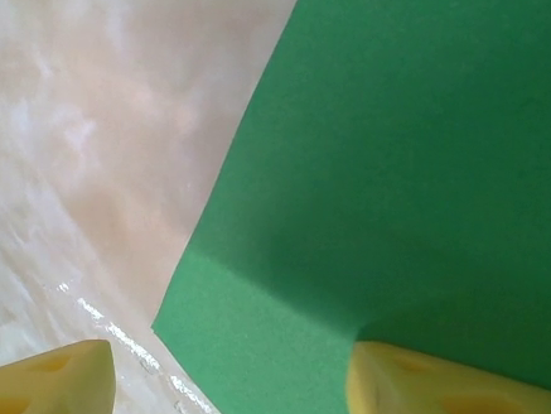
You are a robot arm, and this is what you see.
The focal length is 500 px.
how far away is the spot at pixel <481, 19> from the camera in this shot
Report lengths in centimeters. 6.3
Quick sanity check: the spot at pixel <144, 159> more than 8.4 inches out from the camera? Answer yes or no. no
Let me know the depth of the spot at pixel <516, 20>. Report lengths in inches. 2.4
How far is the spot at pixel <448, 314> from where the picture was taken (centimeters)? 8.0
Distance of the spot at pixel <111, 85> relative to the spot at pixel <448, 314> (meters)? 0.083
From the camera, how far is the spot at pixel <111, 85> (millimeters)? 108
